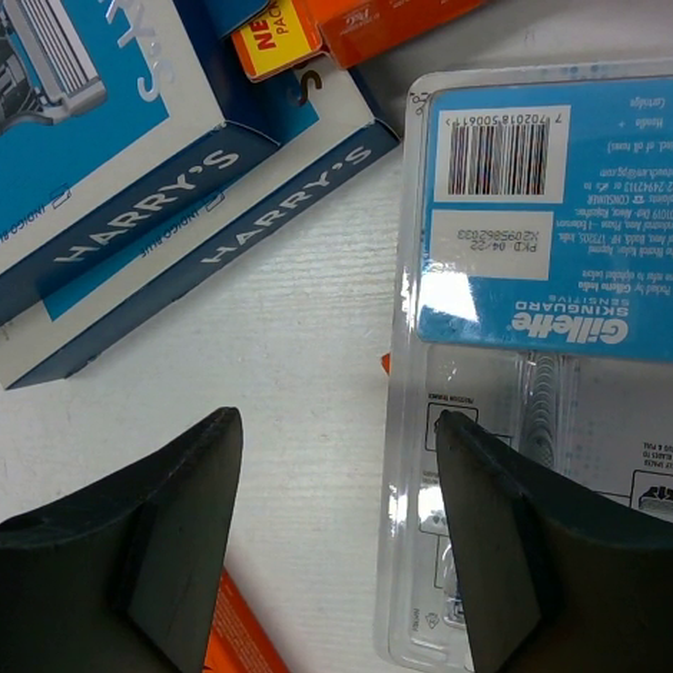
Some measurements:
(1) Suppose a fan blew on the Gillette blister pack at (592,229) from the side that faces the centre of the picture. Which way would it get pushed, right or left?
Solution: Right.
(2) Should a hand pushing the Gillette blister pack toward the gripper rest on its left side, camera's view?
Solution: No.
